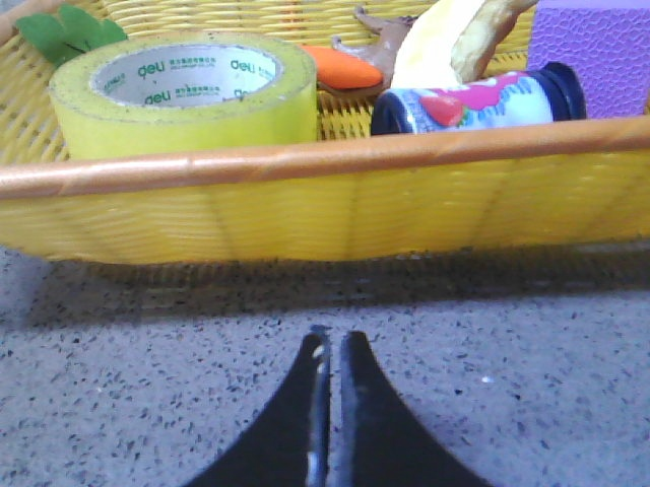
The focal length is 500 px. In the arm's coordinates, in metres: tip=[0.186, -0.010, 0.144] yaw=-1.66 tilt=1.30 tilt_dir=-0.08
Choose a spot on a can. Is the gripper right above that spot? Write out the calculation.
Can: pixel (477, 95)
Going straight down, the gripper lands at: (337, 454)
Offset right in the picture ≈ 0.062 m
Offset up in the picture ≈ 0.117 m
Picture right, in the arm's axes = (cos(yaw), sin(yaw)) = (cos(-1.66), sin(-1.66)) = (-0.089, -0.996)
Picture up, in the arm's axes = (-sin(yaw), cos(yaw)) = (0.996, -0.089)
Move = offset right × picture right + offset up × picture up = 0.062 × (-0.089, -0.996) + 0.117 × (0.996, -0.089) = (0.111, -0.072) m
Target = tip + move = (0.186, -0.010) + (0.111, -0.072) = (0.297, -0.082) m
Distance to move = √(0.111² + (-0.072)²) = 0.132 m
Lined up (within 0.02 m)? 0.132 ≥ 0.02, so no
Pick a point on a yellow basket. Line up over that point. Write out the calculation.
Yellow basket: pixel (304, 213)
Going straight down, the gripper lands at: (337, 454)
Offset right in the picture ≈ -0.008 m
Offset up in the picture ≈ 0.052 m
Picture right, in the arm's axes = (cos(yaw), sin(yaw)) = (cos(-1.66), sin(-1.66)) = (-0.089, -0.996)
Picture up, in the arm's axes = (-sin(yaw), cos(yaw)) = (0.996, -0.089)
Move = offset right × picture right + offset up × picture up = -0.008 × (-0.089, -0.996) + 0.052 × (0.996, -0.089) = (0.053, 0.003) m
Target = tip + move = (0.186, -0.010) + (0.053, 0.003) = (0.239, -0.007) m
Distance to move = √(0.053² + 0.003²) = 0.053 m
Already lined up (within 0.02 m)? 0.053 ≥ 0.02, so no
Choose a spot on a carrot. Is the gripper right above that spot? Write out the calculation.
Carrot: pixel (341, 69)
Going straight down, the gripper lands at: (337, 454)
Offset right in the picture ≈ 0.011 m
Offset up in the picture ≈ 0.223 m
Picture right, in the arm's axes = (cos(yaw), sin(yaw)) = (cos(-1.66), sin(-1.66)) = (-0.089, -0.996)
Picture up, in the arm's axes = (-sin(yaw), cos(yaw)) = (0.996, -0.089)
Move = offset right × picture right + offset up × picture up = 0.011 × (-0.089, -0.996) + 0.223 × (0.996, -0.089) = (0.221, -0.031) m
Target = tip + move = (0.186, -0.010) + (0.221, -0.031) = (0.407, -0.041) m
Distance to move = √(0.221² + (-0.031)²) = 0.223 m
Lined up (within 0.02 m)? 0.223 ≥ 0.02, so no
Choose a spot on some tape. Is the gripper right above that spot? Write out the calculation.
Tape: pixel (182, 91)
Going straight down, the gripper lands at: (337, 454)
Offset right in the picture ≈ -0.074 m
Offset up in the picture ≈ 0.180 m
Picture right, in the arm's axes = (cos(yaw), sin(yaw)) = (cos(-1.66), sin(-1.66)) = (-0.089, -0.996)
Picture up, in the arm's axes = (-sin(yaw), cos(yaw)) = (0.996, -0.089)
Move = offset right × picture right + offset up × picture up = -0.074 × (-0.089, -0.996) + 0.180 × (0.996, -0.089) = (0.186, 0.058) m
Target = tip + move = (0.186, -0.010) + (0.186, 0.058) = (0.372, 0.048) m
Distance to move = √(0.186² + 0.058²) = 0.195 m
Lined up (within 0.02 m)? 0.195 ≥ 0.02, so no
